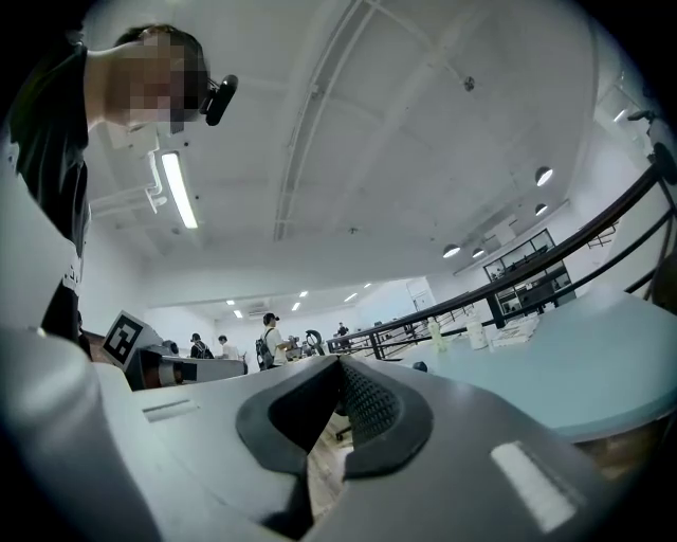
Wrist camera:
Q1. For this image, determine the depth of the surface at <240, 194>.
A) 12.5 ft
B) 7.9 ft
A1. B

Q2. Which object lies further away from the lens, the surface at <314, 265> or the surface at <292, 198>?
A) the surface at <292, 198>
B) the surface at <314, 265>
A2. B

Q3. How far does the surface at <348, 244> lie from the point of view of this shot?
A) 14.4 ft
B) 27.9 ft
A3. A

Q4. What's the depth of the surface at <458, 179> in this frame?
A) 5.7 ft
B) 18.1 ft
C) 10.1 ft
D) 32.3 ft
A4. C

Q5. How long would a straight line from the surface at <458, 179> to the surface at <292, 198> be?
A) 7.5 ft
B) 22.6 ft
C) 13.0 ft
D) 4.3 ft
A5. C

Q6. What depth would a depth sensor at the camera report for the surface at <292, 199>?
A) 1.8 ft
B) 4.0 ft
C) 19.5 ft
D) 8.9 ft
A6. D

Q7. How much distance separates the camera from the surface at <426, 168>?
A) 9.4 ft
B) 5.3 ft
A7. A

